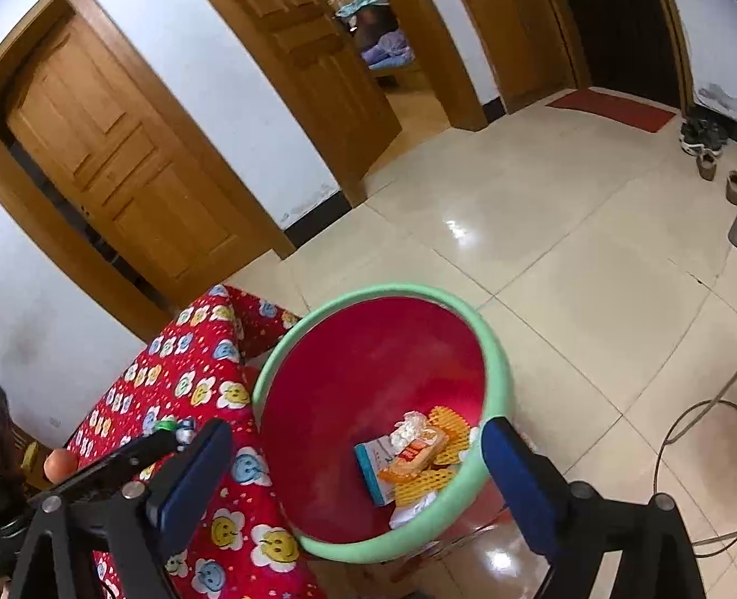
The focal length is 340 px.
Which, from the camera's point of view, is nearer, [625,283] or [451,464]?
[451,464]

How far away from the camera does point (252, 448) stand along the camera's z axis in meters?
0.243

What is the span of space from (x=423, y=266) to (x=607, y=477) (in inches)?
34.28

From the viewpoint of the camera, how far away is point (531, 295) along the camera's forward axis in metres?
0.863

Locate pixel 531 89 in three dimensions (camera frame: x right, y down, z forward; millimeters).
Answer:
(1048, -1375, 1650)

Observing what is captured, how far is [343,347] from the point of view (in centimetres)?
35.7

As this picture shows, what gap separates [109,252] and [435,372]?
6.845ft

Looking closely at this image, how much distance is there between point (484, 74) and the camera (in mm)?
1532

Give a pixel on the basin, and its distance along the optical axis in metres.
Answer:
(497, 360), 0.205 metres

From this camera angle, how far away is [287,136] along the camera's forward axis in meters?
1.356

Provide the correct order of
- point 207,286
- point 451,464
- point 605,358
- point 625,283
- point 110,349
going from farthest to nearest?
point 207,286 > point 110,349 > point 625,283 > point 605,358 > point 451,464

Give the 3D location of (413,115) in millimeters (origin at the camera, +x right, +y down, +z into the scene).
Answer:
(367, -1467, 2351)

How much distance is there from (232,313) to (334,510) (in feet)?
0.947

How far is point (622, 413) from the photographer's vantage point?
0.540 meters

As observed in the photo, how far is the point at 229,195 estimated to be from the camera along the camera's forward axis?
1396 millimetres

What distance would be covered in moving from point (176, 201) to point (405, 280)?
1.273 metres

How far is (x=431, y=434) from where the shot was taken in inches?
15.61

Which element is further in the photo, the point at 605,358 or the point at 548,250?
the point at 548,250
